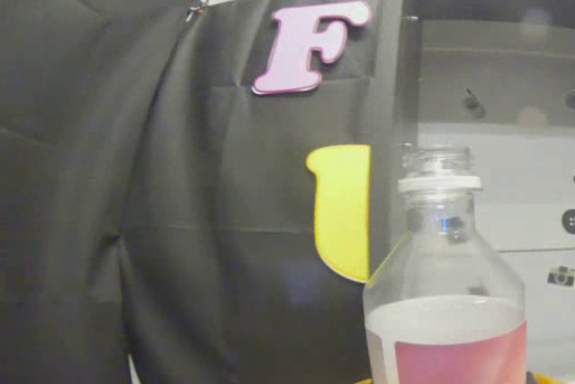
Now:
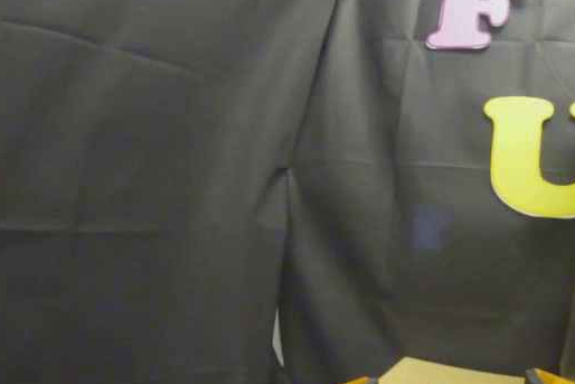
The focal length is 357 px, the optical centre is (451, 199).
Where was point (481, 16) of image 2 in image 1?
[313, 52]
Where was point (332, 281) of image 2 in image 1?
[178, 357]
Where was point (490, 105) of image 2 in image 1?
[313, 157]
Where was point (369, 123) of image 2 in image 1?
[191, 183]
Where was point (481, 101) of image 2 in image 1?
[305, 152]
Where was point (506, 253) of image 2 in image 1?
[339, 325]
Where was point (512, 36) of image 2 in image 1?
[346, 73]
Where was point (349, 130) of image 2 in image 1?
[172, 191]
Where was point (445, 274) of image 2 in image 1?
[281, 350]
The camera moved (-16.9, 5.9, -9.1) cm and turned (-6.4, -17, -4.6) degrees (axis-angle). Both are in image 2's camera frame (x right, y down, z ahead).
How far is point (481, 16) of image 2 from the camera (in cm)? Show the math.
Match in image 1: (313, 52)
Lens distortion: too large to triangulate
Depth ≈ 92.8 cm
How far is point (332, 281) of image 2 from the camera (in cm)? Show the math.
Match in image 1: (178, 357)
Lens distortion: too large to triangulate
Depth ≈ 92.4 cm
